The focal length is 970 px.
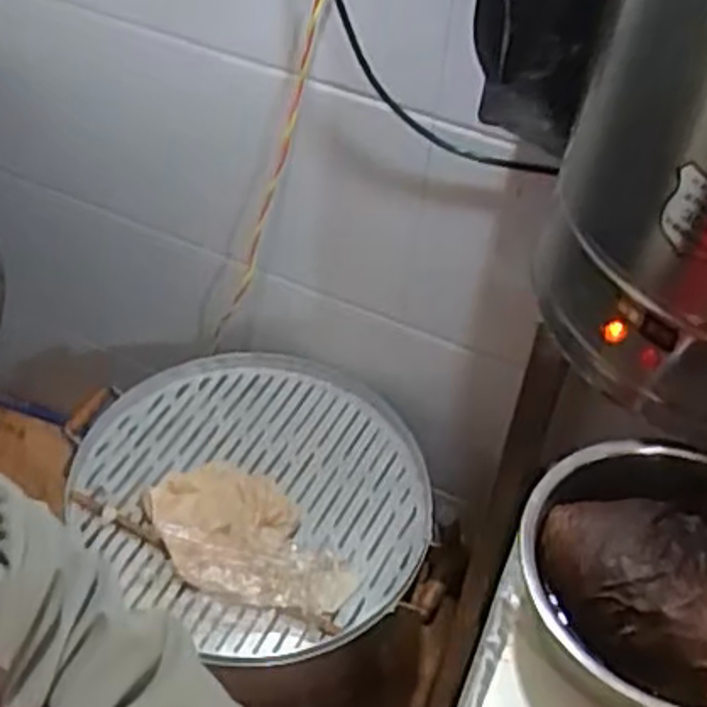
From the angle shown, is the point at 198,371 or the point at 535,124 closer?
the point at 535,124

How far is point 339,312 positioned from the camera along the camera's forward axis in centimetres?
130.8

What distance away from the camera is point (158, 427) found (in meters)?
1.31

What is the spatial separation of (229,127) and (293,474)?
1.455ft

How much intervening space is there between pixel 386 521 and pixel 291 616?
18.4cm

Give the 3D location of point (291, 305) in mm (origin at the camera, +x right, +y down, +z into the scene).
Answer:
(-86, -66, 1337)

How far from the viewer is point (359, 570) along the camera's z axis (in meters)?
1.16

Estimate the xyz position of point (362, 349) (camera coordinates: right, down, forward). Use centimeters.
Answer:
(1.2, -0.5, 132.1)

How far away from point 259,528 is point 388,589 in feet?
0.56

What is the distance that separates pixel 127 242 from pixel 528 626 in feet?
3.06

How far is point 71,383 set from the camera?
171.3 cm

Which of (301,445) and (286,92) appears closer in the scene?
(286,92)

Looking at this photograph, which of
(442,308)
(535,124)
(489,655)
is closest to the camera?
(489,655)

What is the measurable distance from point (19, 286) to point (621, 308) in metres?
1.19

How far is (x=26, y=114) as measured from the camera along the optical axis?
1341 mm

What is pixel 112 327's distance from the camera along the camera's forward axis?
1.58 metres

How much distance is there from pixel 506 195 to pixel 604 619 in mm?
536

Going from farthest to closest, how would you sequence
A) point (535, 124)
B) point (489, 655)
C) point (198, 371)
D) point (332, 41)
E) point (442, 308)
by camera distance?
point (198, 371), point (442, 308), point (332, 41), point (535, 124), point (489, 655)

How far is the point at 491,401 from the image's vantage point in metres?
1.25

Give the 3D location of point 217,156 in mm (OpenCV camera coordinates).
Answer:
(-171, -246, 1215)

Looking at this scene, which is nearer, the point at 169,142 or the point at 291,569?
the point at 291,569

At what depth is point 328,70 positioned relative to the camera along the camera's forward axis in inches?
41.44

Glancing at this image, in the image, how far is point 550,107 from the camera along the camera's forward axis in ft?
2.58
